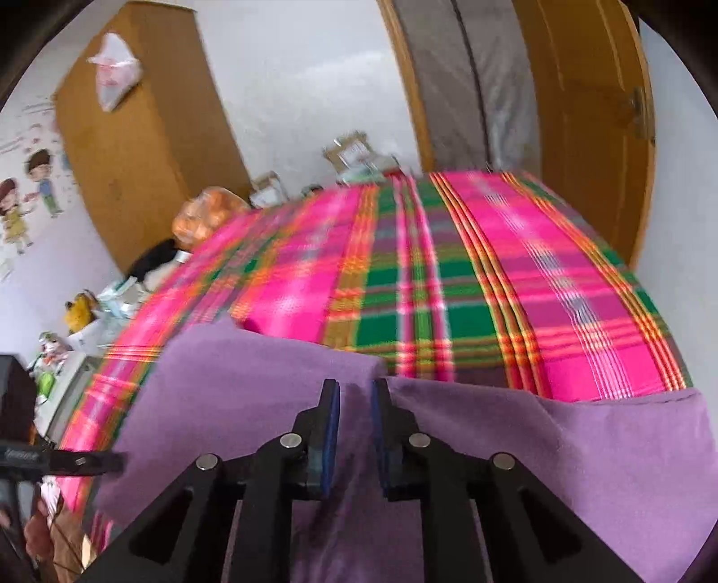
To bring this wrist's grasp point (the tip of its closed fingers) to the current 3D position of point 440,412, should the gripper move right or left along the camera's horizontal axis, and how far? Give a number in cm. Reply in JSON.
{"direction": "right", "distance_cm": 4.4}

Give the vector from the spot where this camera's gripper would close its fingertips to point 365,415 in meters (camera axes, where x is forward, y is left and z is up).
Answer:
(0.007, -0.003, -0.016)

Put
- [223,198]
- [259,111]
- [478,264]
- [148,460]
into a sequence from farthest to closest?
[259,111] > [223,198] > [478,264] > [148,460]

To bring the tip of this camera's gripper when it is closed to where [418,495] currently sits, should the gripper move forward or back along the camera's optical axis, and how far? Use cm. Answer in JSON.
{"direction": "back", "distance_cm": 6.4}

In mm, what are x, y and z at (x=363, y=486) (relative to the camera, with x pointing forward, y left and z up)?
(115, -3, -83)

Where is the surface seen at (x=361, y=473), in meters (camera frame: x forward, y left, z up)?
(0.119, -0.002, -0.078)

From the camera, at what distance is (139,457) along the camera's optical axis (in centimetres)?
14.6

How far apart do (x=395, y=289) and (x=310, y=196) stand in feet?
1.433

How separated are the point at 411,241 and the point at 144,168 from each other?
1.210 metres

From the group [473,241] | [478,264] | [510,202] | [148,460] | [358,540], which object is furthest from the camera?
[510,202]

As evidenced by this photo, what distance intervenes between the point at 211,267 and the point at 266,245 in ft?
0.379

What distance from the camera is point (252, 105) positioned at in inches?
42.35

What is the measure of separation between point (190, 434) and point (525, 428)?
8.16 inches

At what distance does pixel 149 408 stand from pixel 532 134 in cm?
203.6

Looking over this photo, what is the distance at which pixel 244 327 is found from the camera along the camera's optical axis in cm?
27.1

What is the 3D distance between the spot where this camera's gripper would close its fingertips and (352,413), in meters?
0.018

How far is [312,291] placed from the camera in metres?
0.287

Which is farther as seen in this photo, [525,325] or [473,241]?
[473,241]

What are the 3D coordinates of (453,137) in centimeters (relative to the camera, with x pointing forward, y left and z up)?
(130.7, -57.8, 105.3)

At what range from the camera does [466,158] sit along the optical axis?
1.386 m

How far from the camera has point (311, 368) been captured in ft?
0.530

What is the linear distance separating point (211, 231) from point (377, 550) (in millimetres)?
937

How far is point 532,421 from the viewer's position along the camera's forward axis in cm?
11.4

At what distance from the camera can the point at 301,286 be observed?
0.301 m

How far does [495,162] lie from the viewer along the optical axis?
137.1 centimetres

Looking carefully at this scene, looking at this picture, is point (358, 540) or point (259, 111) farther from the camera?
point (259, 111)

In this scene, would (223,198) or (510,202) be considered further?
(223,198)
